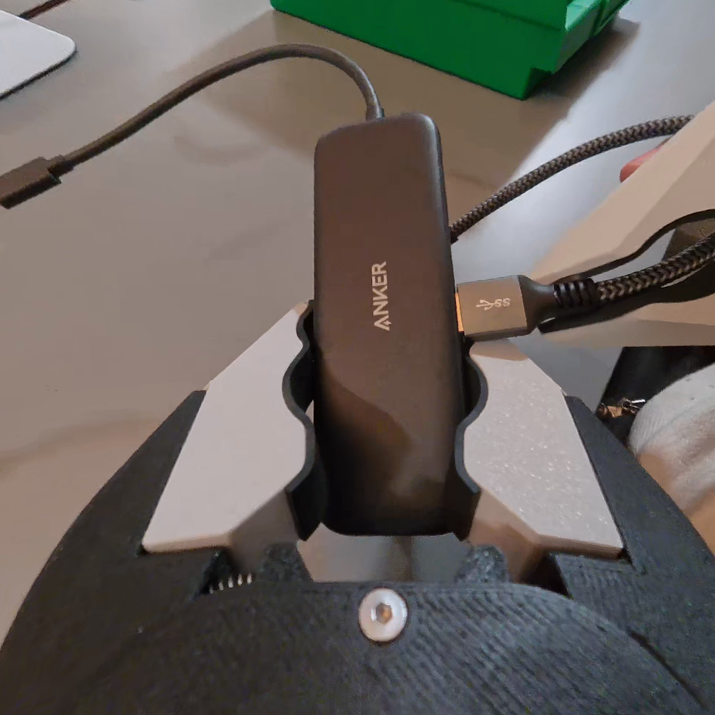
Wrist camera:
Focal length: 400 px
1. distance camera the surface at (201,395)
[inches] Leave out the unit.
3.7
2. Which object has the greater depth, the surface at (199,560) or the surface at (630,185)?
surface at (630,185)
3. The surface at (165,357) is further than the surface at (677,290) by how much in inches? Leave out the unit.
4.5
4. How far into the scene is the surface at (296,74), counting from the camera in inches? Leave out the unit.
12.6
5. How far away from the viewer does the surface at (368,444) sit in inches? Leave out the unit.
4.0
